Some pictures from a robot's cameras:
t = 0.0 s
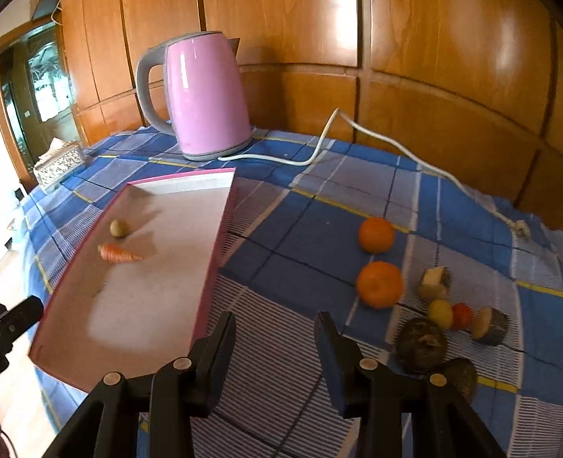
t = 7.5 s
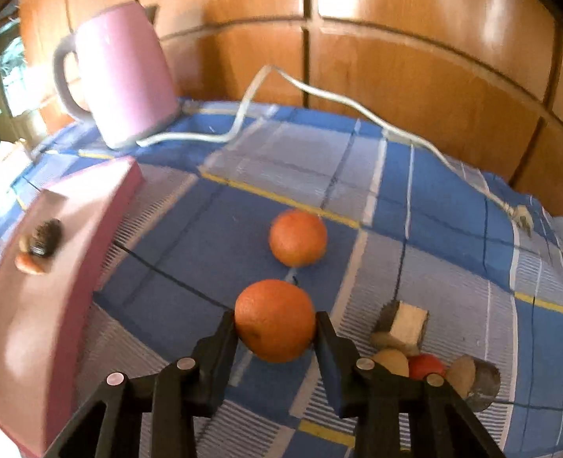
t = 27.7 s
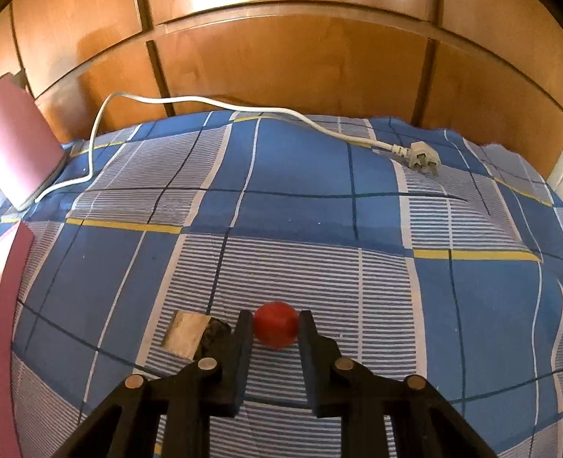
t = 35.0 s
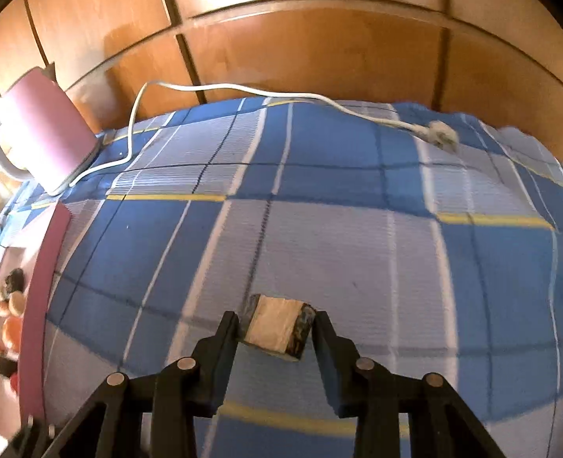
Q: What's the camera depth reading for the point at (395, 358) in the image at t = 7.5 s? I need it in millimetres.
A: Estimated at 104 millimeters.
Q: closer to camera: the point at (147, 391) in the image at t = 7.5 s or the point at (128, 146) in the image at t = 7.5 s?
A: That's the point at (147, 391) in the image at t = 7.5 s.
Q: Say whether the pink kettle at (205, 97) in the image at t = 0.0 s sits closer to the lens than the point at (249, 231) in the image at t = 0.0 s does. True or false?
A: false
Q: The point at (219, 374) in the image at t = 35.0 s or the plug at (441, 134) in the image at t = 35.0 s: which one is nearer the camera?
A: Looks like the point at (219, 374) in the image at t = 35.0 s.
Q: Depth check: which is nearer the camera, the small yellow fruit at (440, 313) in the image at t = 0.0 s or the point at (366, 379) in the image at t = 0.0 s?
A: The closer one is the point at (366, 379) in the image at t = 0.0 s.
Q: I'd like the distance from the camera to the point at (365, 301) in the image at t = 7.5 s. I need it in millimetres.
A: The camera is 150 millimeters from the point at (365, 301) in the image at t = 7.5 s.
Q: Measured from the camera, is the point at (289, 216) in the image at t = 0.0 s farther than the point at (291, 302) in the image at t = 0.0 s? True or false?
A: true
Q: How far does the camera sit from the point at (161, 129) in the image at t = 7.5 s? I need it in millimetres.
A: About 317 millimeters.
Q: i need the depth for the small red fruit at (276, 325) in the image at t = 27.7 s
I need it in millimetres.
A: I'd say 114 millimeters.
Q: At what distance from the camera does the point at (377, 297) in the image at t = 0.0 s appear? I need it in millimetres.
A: The depth is 178 millimeters.
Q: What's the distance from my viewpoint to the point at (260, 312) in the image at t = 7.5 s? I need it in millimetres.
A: I'd estimate 99 millimeters.
